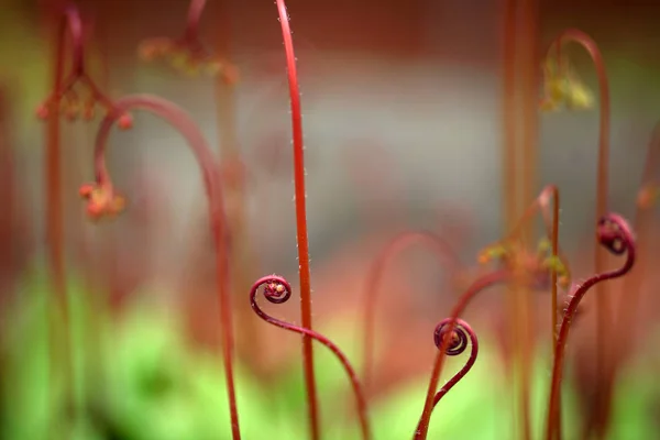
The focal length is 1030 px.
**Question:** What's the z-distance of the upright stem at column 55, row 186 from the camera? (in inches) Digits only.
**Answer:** 6.1

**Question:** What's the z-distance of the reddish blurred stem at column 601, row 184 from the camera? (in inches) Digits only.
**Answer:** 5.8

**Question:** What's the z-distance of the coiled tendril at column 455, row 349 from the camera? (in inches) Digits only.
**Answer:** 5.1

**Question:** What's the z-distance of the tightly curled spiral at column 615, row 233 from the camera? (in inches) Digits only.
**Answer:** 4.9

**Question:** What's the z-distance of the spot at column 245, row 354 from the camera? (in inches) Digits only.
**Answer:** 8.2

